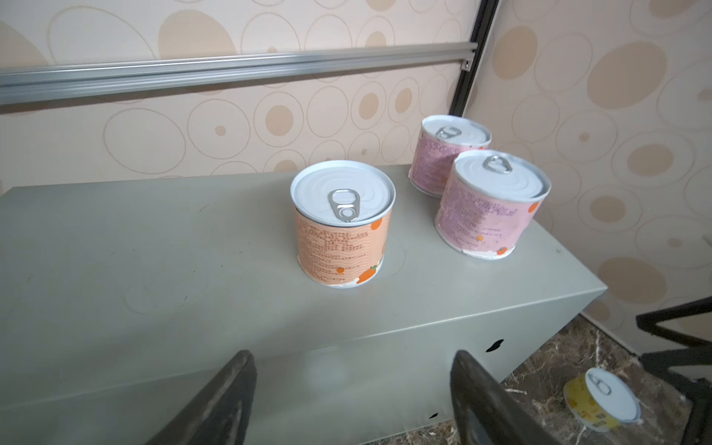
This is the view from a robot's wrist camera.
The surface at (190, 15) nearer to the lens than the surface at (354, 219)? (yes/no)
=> No.
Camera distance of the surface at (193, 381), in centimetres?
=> 15.2
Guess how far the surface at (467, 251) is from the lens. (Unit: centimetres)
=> 22.2
